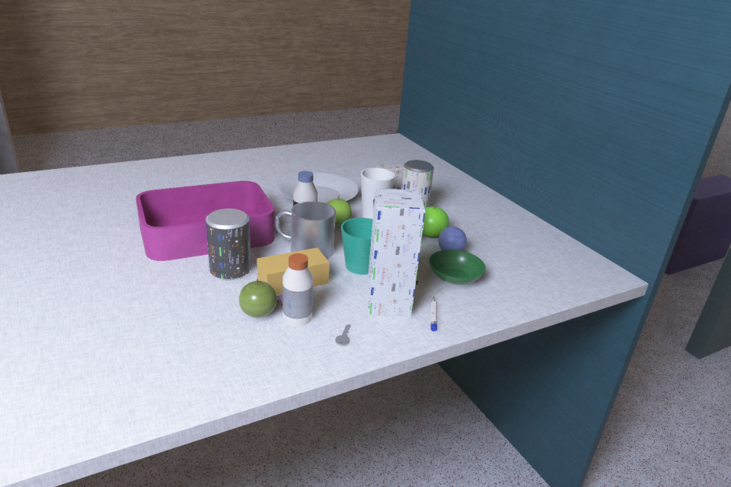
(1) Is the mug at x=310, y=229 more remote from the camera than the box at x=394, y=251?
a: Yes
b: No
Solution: a: Yes
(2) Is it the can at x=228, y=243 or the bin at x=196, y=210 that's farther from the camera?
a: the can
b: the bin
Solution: b: the bin
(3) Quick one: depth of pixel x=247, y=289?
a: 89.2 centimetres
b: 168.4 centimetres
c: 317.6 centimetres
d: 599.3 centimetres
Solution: a: 89.2 centimetres
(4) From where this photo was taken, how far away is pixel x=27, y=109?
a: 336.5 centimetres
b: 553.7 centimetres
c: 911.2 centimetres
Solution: a: 336.5 centimetres
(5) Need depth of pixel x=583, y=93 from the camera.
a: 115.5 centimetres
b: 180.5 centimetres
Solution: a: 115.5 centimetres
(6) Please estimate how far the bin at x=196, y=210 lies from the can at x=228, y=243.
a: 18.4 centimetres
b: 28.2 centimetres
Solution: b: 28.2 centimetres
